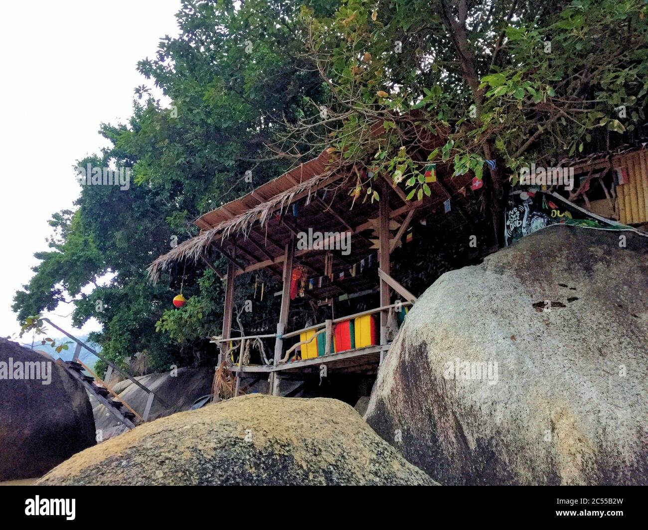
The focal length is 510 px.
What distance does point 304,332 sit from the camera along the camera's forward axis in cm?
1110

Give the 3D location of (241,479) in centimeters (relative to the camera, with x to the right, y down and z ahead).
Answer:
(-63, 162, 381)

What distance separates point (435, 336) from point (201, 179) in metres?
10.8

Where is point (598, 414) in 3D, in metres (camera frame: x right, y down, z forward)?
(2.69, 1.47, 4.95)

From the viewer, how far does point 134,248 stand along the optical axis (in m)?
18.6

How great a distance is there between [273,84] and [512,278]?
9.43 m

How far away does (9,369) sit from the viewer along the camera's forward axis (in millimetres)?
10922

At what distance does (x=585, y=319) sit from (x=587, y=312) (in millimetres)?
137

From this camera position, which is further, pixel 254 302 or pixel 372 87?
pixel 254 302

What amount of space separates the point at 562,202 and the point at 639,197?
3.58 ft

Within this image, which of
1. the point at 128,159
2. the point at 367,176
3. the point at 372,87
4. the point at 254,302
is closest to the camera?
the point at 372,87

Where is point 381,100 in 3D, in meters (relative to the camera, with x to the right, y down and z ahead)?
(0.82, -2.35, 7.23)

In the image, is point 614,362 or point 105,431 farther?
point 105,431

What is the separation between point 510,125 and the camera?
23.4ft

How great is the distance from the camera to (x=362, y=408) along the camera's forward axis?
10.0 m

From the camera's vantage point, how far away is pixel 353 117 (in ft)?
24.7

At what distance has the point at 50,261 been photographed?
20.5 m

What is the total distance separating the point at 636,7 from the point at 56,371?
42.2 feet

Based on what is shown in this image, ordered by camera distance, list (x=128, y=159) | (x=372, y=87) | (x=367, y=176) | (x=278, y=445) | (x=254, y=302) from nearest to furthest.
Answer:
(x=278, y=445), (x=372, y=87), (x=367, y=176), (x=254, y=302), (x=128, y=159)

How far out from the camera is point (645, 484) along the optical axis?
4469 millimetres

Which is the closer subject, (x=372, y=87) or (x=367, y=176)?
(x=372, y=87)

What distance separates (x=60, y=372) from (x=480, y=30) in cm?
1171

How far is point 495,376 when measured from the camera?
553 centimetres
